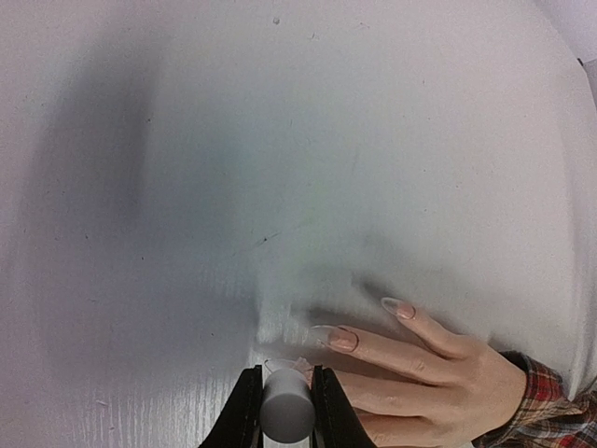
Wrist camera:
Q: Tell me whether the spot at (x=184, y=127) is closer to the camera than the spot at (x=73, y=232).
A: nope
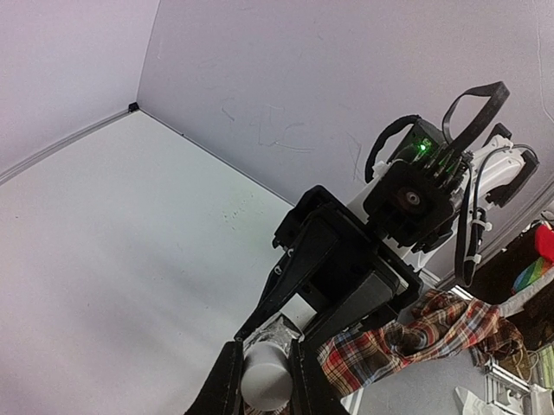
Q: Tell me whether the spot at (x=288, y=91) is closer to the camera than the spot at (x=181, y=295).
A: nope
